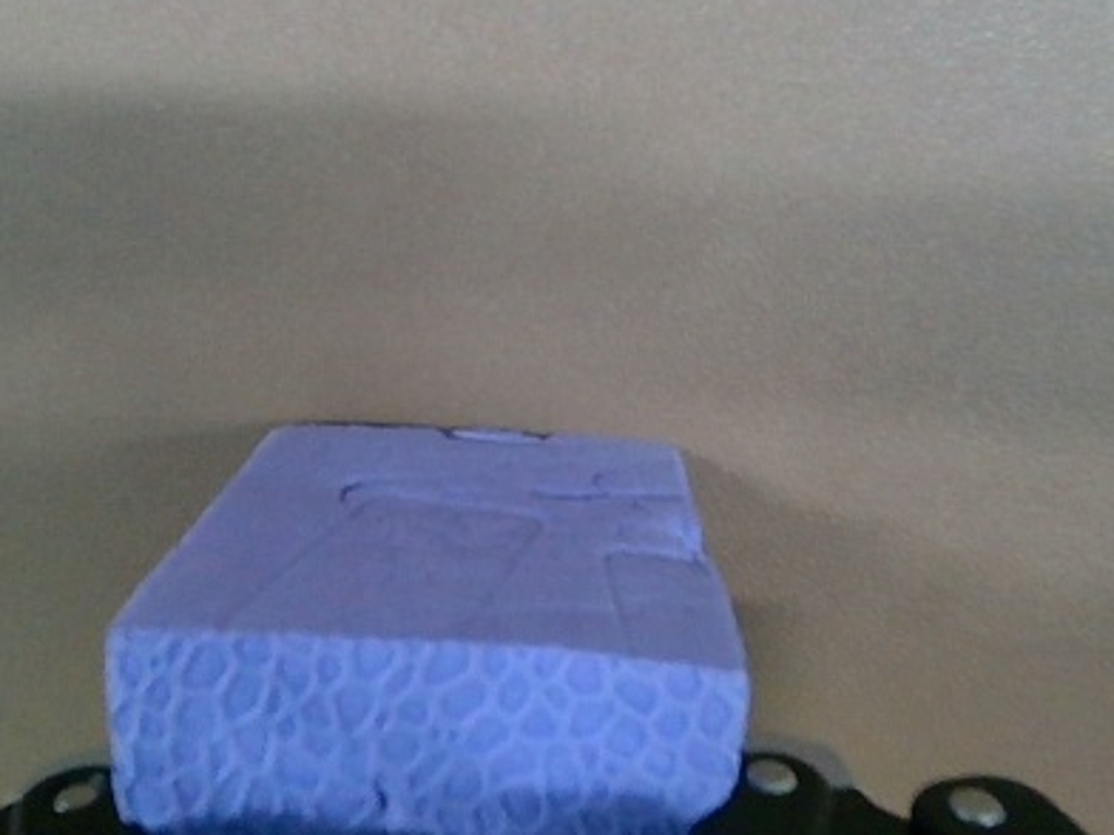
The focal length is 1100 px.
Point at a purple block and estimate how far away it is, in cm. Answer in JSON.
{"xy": [430, 654], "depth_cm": 10.3}
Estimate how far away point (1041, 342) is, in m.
0.150
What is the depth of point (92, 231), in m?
0.161
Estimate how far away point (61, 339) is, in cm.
16.6
